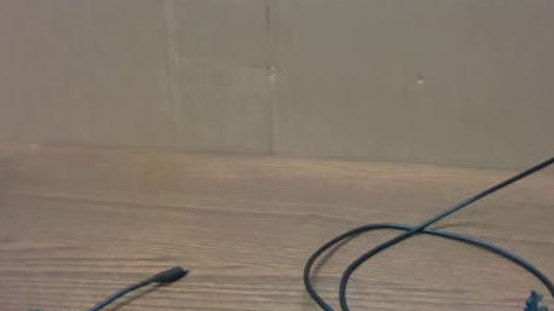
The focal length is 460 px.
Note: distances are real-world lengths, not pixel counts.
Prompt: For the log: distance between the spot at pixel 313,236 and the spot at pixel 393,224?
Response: Roughly 86 mm.

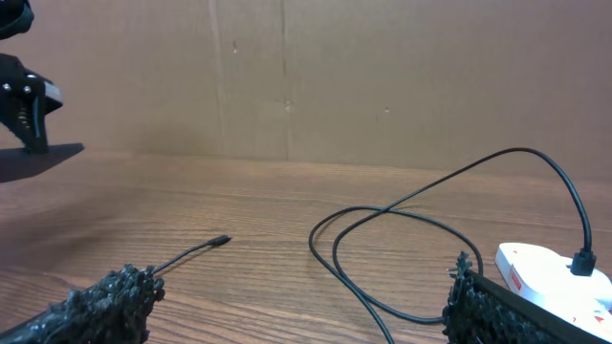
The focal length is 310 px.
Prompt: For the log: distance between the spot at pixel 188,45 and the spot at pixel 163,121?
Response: Roughly 183 mm.

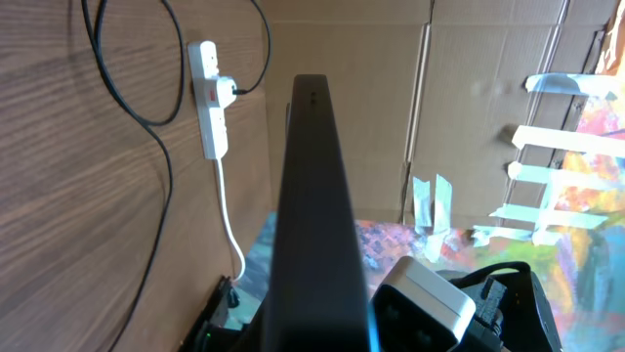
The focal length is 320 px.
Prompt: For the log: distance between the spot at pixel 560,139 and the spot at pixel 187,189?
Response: Roughly 962 mm.

